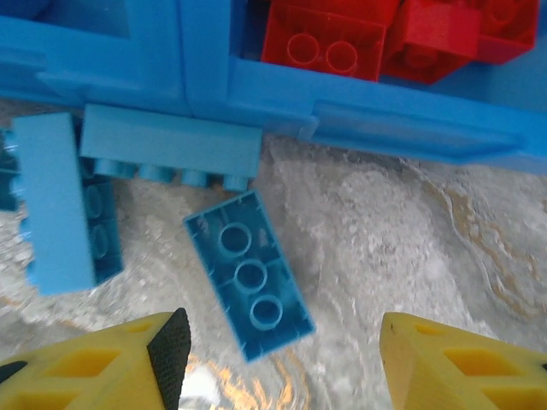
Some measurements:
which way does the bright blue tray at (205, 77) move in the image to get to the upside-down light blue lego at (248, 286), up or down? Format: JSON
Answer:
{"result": "down"}
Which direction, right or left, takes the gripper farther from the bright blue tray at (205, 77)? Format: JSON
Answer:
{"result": "right"}
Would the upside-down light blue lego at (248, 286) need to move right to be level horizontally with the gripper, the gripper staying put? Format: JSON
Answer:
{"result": true}
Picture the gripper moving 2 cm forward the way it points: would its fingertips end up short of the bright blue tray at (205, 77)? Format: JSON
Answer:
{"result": true}
